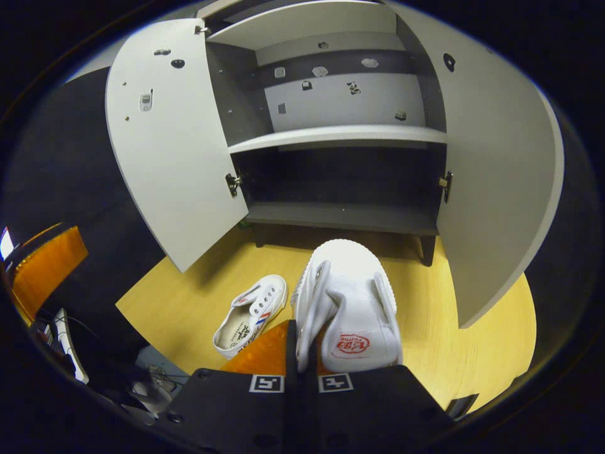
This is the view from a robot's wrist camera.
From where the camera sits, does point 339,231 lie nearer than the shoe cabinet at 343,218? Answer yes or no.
No
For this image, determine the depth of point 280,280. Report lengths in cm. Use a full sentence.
The distance from the camera to point 280,280 is 40.2 centimeters.
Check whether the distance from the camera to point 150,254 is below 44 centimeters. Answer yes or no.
No
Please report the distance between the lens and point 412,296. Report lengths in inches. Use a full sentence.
Point 412,296 lies at roughly 13.8 inches from the camera.
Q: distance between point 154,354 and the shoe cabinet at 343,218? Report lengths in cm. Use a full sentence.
Measured in 3D, the distance from point 154,354 to the shoe cabinet at 343,218 is 181.7 centimeters.
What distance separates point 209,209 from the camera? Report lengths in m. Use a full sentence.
The distance from the camera to point 209,209 is 0.392 meters.
